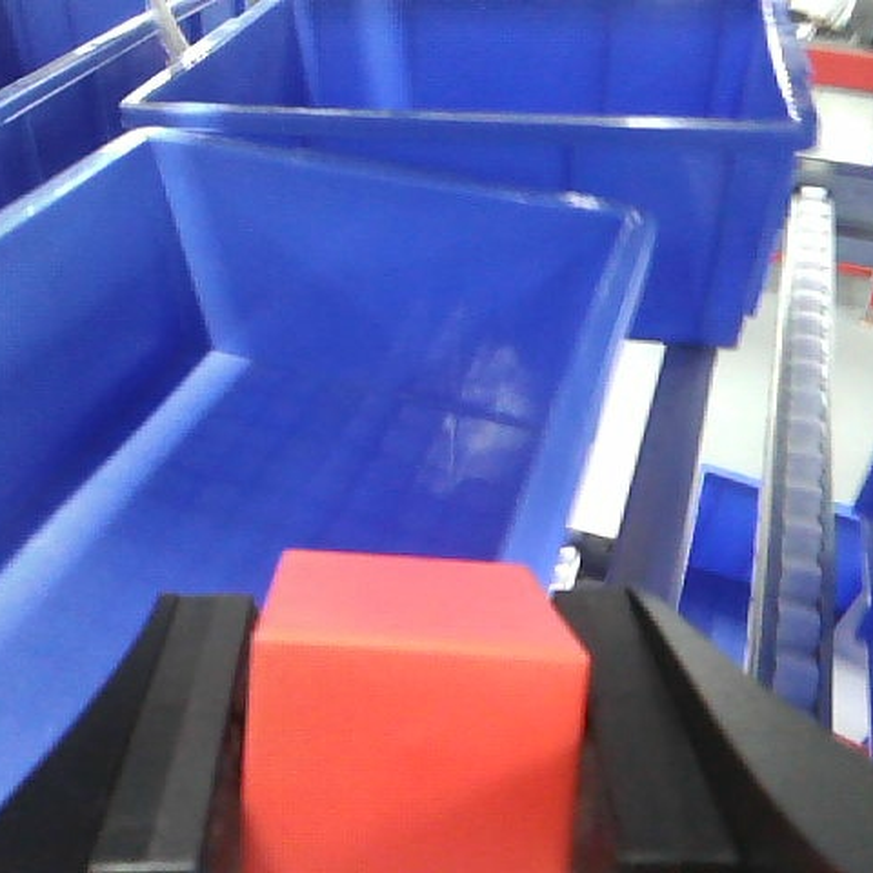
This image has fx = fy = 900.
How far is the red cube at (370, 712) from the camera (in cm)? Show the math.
True size: about 3.4 cm
Edges: (248, 712), (584, 712)
Size in the image = 584 - 248 = 336 px
Distance = focal length * true size / size in the image = 900 * 3.4 / 336 = 9.1 cm
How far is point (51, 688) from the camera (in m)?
0.47
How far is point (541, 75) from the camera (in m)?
0.87
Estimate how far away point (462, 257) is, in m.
0.59
